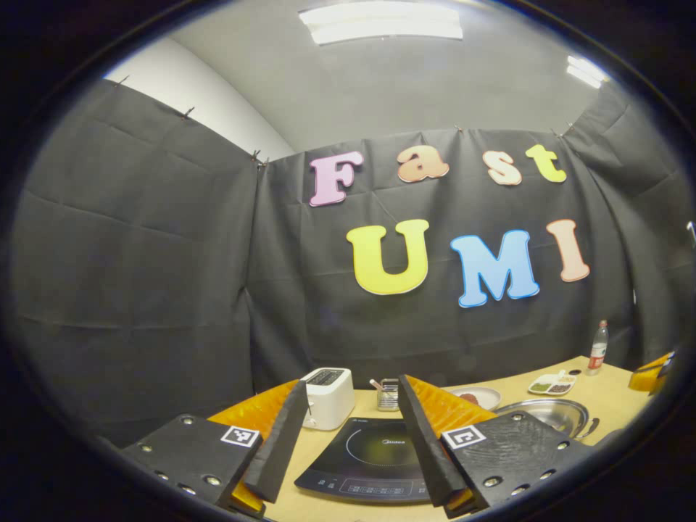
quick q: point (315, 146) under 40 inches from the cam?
No

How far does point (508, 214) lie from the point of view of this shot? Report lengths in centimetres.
I'd say 87.1 centimetres.

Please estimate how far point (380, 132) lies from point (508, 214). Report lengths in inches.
It comes to 85.3 inches.

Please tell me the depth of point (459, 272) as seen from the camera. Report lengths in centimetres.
About 88.1 centimetres.

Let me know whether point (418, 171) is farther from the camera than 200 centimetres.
No

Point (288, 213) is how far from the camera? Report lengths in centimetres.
It's about 118.4 centimetres away.

